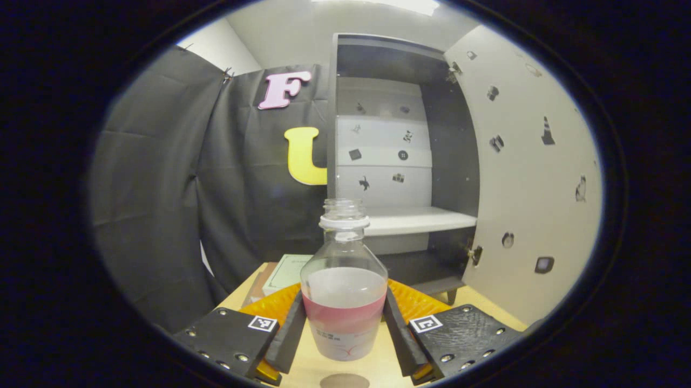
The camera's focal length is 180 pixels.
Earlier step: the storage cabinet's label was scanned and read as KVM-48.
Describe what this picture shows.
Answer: A gripper holds a clear plastic bottle with a pink band over a light wooden table, in front of an open cabinet and black curtains with a pink F and a yellow letter on them.
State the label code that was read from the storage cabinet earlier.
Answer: The storage cabinet's label was read as KVM-48.
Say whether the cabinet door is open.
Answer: Yes, it is open.
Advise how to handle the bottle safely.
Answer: Keep it upright and grip it gently, since its neck appears to have no cap and squeezing could deform it.
How far from the camera would you say the surface at (313, 182) is? [millimeters] Leave out the unit.
Answer: 765
what depth is the surface at (279, 208) at
[millimeters] Leave out the unit.
Answer: 761
